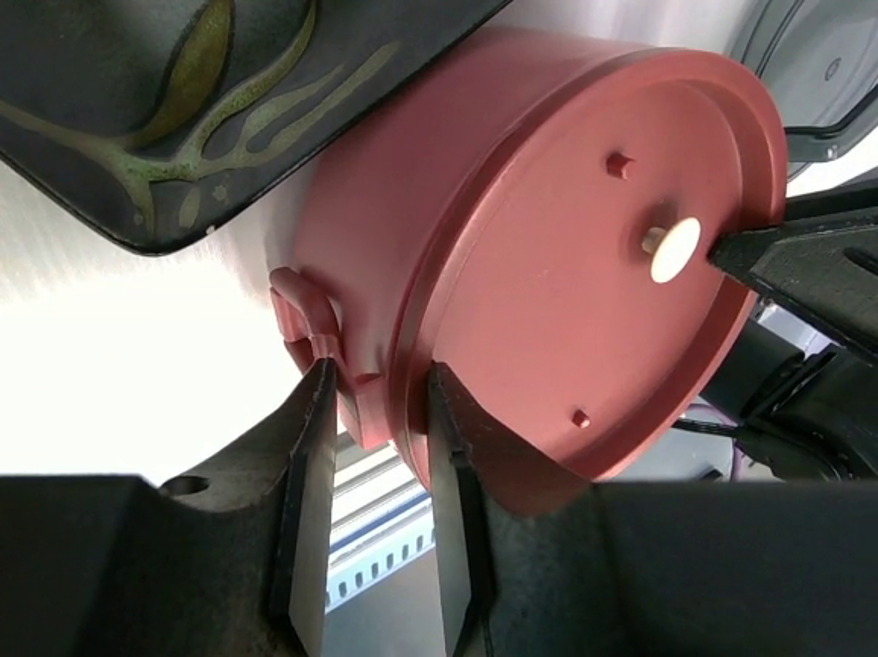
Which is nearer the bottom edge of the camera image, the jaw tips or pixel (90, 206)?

the jaw tips

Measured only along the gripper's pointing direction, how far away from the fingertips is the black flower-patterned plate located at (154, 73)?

around 1.6 in

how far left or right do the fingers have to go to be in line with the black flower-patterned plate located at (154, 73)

left: 2.0 in

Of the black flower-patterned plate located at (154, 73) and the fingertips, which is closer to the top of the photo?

the black flower-patterned plate located at (154, 73)

